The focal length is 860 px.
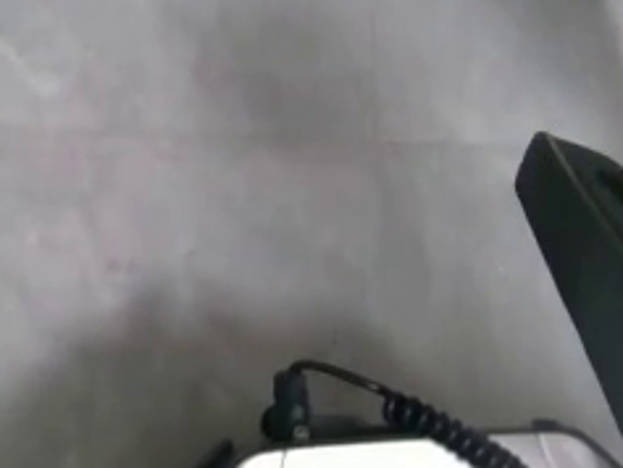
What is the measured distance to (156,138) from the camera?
0.77 meters

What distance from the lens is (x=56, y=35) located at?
29.63 inches

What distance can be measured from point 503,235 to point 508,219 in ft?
0.05

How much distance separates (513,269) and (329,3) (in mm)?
310

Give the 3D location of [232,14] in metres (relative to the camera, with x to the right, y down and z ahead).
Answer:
(-0.078, -0.210, 0.812)

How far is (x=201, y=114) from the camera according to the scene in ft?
2.59

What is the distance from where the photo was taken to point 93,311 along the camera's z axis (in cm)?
73.4

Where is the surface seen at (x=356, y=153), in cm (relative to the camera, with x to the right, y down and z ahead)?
(3.7, -7.7, 83.3)

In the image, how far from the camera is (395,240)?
83.2 centimetres

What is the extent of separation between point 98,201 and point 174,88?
129 millimetres

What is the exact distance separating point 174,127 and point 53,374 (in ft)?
0.81

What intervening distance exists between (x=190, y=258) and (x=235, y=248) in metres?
0.04

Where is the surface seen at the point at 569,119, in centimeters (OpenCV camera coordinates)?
(24.8, -11.5, 91.0)

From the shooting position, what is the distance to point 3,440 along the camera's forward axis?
699mm

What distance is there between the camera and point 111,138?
29.85 inches

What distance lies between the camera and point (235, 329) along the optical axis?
774 mm

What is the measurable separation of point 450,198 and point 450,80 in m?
0.12

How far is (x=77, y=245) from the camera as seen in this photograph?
73.6 cm
